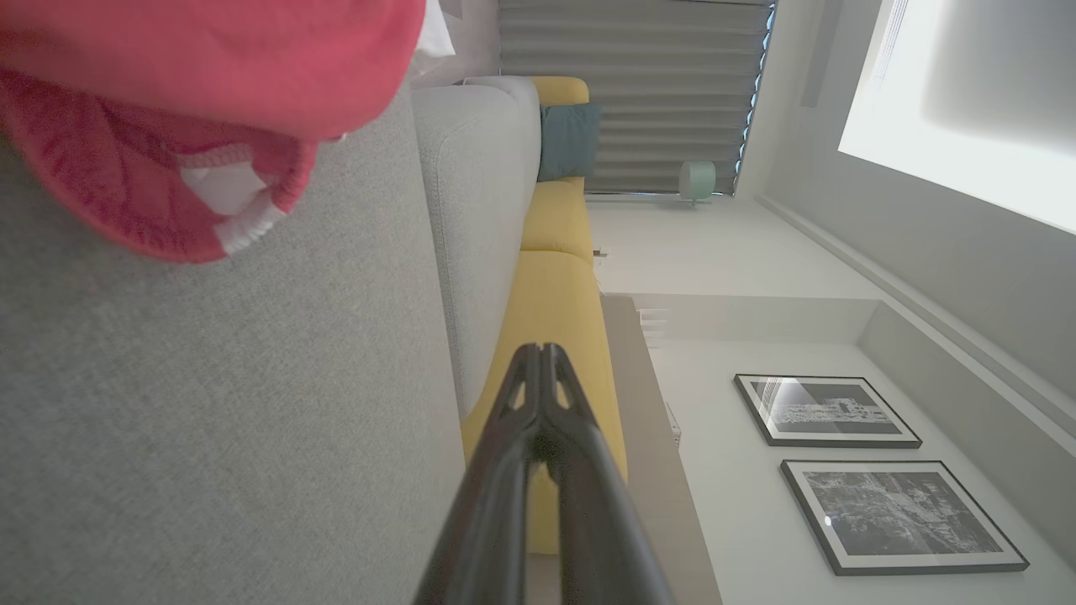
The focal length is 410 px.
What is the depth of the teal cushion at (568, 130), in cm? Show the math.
Physical size ~ 42.6 cm
Edge pixels: (567, 175), (570, 105)
Size in pixels = sqrt((570 - 567)**2 + (175 - 105)**2) = 70 px
Depth = focal length * physical size / size in pixels = 410 * 42.6 / 70 = 249.5 cm
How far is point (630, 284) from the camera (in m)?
2.189
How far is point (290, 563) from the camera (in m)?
0.194
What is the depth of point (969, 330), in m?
1.759
